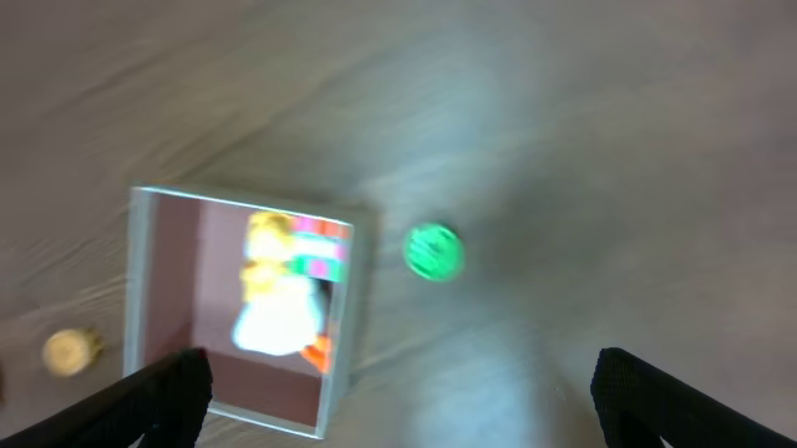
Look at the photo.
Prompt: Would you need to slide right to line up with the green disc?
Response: yes

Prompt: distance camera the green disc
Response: 37.5 centimetres

